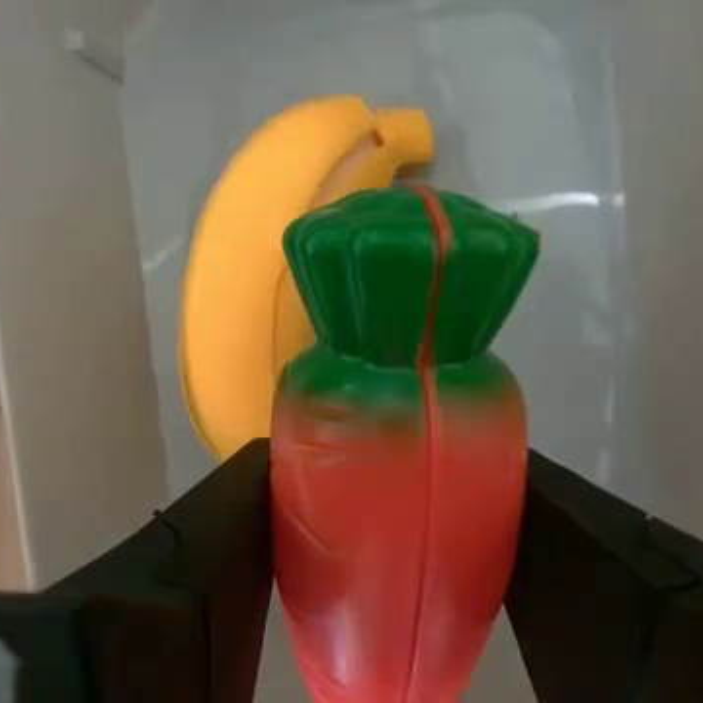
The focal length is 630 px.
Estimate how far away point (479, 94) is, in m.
0.15
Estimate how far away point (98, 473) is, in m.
0.15
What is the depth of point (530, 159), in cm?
14.9
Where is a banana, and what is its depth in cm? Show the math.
Position in the image: (329, 149)
Edge pixels: (186, 403), (364, 102)
Apparent size = √((364 − 186)² + (403 − 102)²) = 350 px
True size ≈ 7.6 cm
Distance from the camera = focal length × true size ÷ apparent size = 630 × 7.6 ÷ 350 = 13.7 cm
